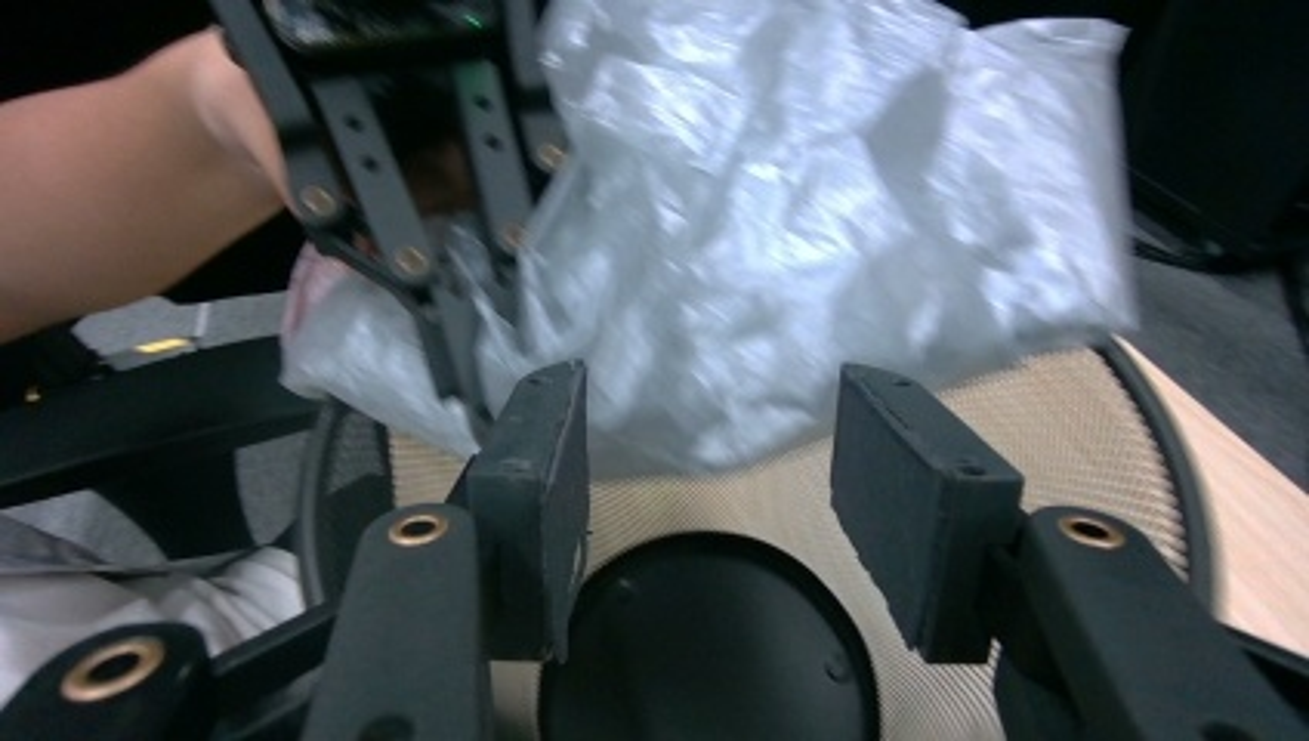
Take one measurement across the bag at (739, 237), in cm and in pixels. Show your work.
Real size ~ 12.3 cm
Edge pixels: (529, 237), (1125, 237)
Size in pixels = 1125 - 529 = 596 px
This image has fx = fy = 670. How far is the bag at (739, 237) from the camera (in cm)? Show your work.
Distance = focal length * real size / size in pixels = 670 * 12.3 / 596 = 13.8 cm
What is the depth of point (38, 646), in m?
0.315
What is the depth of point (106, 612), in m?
0.361
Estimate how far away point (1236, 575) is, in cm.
42.5
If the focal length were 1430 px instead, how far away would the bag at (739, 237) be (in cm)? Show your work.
Distance = focal length * real size / size in pixels = 1430 * 12.3 / 596 = 29.5 cm
